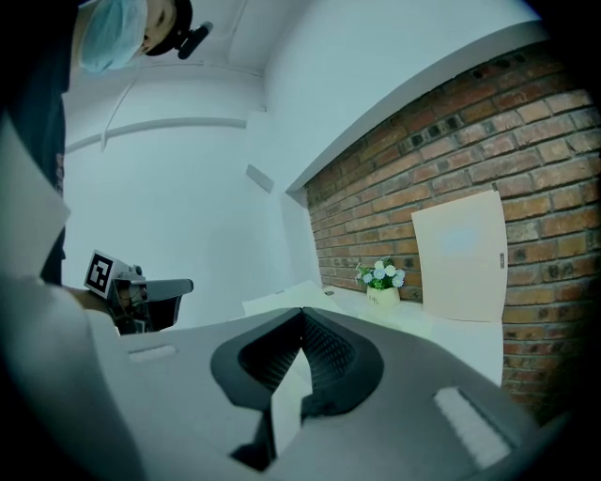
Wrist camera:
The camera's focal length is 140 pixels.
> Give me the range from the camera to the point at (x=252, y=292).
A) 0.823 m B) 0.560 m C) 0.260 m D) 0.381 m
A
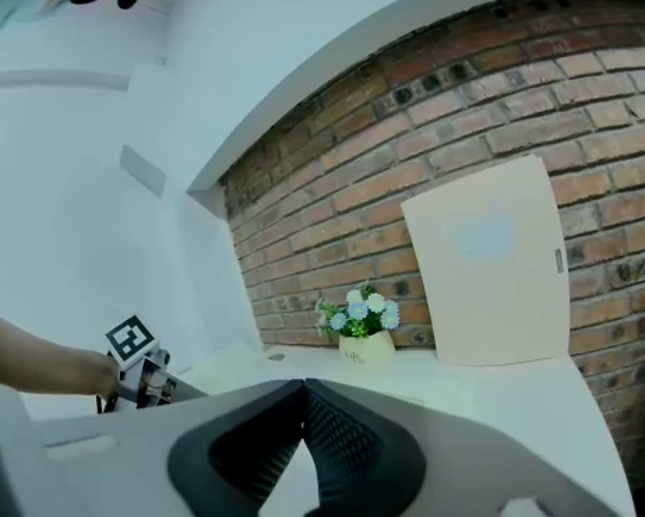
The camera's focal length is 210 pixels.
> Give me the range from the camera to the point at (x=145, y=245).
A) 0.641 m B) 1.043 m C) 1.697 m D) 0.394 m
A
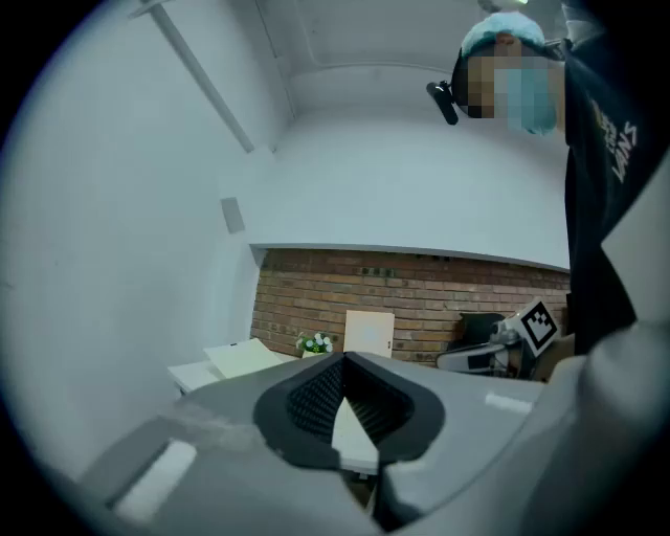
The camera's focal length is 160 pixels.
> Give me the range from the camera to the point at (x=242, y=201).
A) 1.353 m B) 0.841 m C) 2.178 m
B
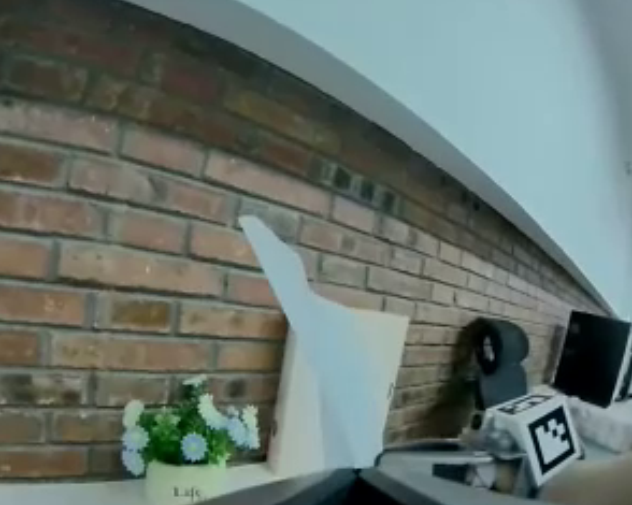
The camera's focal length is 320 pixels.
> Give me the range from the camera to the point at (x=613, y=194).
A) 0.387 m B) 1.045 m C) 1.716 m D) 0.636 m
C
